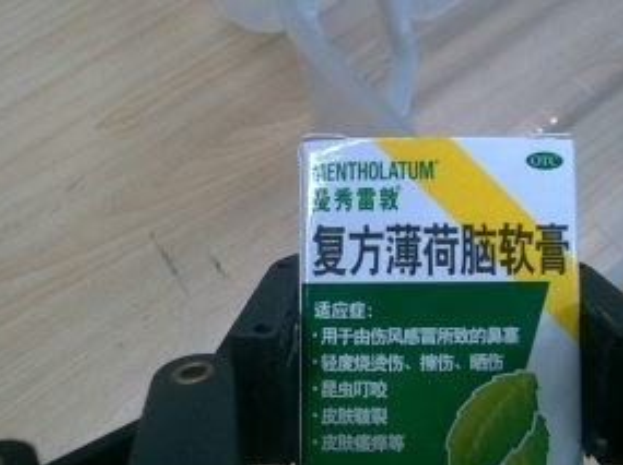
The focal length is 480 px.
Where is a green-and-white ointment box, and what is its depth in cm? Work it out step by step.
Position in the image: (442, 409)
Endpoints: (302, 327), (578, 324)
Size in pixels = √((578 - 302)² + (327 - 324)²) = 276 px
Physical size ≈ 4.7 cm
Distance from the camera = focal length · physical size / size in pixels = 480 · 4.7 / 276 = 8.2 cm
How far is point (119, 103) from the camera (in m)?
0.286
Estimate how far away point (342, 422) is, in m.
0.079
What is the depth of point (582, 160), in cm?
28.4
